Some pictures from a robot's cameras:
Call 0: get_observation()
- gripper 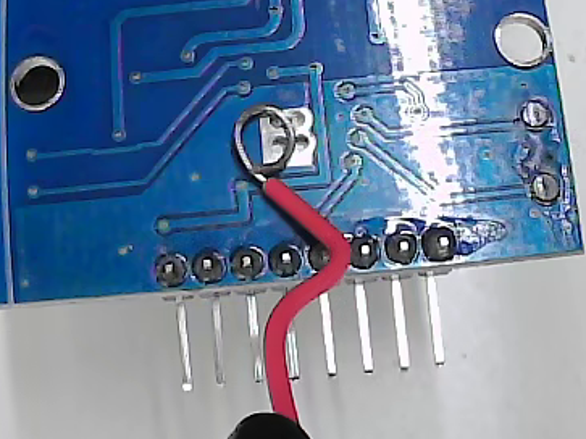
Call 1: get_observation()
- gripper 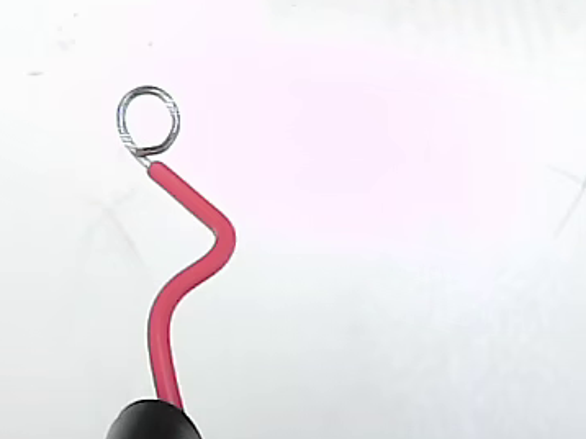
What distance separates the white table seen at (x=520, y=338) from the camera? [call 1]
23.9 centimetres
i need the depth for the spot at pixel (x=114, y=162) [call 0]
15.0 centimetres
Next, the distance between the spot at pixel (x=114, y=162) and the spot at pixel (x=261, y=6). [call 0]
3.0 centimetres
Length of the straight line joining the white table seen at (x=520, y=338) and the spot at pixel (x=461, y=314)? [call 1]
1.4 centimetres
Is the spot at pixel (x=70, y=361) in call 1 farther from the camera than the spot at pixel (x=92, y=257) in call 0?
yep
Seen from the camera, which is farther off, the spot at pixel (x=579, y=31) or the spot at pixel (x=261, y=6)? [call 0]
the spot at pixel (x=579, y=31)
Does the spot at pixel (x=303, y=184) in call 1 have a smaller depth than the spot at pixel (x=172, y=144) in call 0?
nope
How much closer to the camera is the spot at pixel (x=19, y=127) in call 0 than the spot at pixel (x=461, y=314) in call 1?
9.0 centimetres
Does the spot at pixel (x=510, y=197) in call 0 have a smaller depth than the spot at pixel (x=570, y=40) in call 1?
yep
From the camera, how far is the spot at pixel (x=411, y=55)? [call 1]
26.8 centimetres
